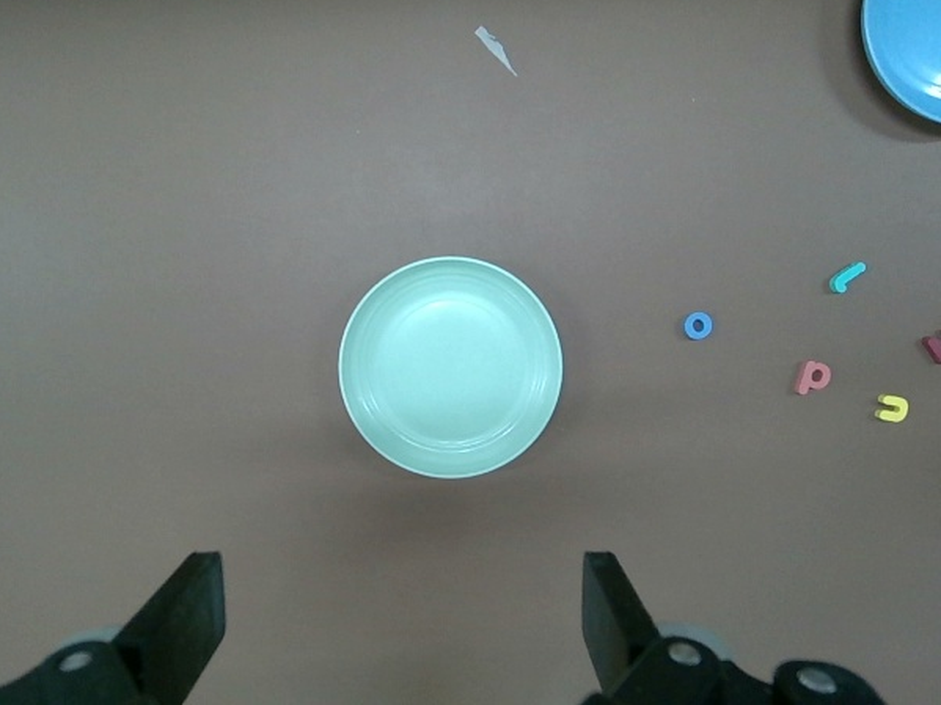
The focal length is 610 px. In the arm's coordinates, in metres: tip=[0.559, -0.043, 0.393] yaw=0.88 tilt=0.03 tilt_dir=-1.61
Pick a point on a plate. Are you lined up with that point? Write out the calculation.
Plate: at (450, 368)
Spot straight below the gripper: (444, 356)
Offset right in the picture: about 0.005 m
Offset up in the picture: about -0.011 m
Picture right, in the arm's axes = (cos(yaw), sin(yaw)) = (cos(0.88), sin(0.88)) = (0.637, 0.771)
Picture up, in the arm's axes = (-sin(yaw), cos(yaw)) = (-0.771, 0.637)
Move = offset right * picture right + offset up * picture up = 0.005 * (0.637, 0.771) + (-0.011) * (-0.771, 0.637) = (0.012, -0.003) m
New position = tip + move = (0.559, -0.043) + (0.012, -0.003) = (0.571, -0.046) m
Distance to move = sqrt(0.012^2 + (-0.003)^2) = 0.012 m
Lined up (within 0.02 m)? 0.012 < 0.02, so yes
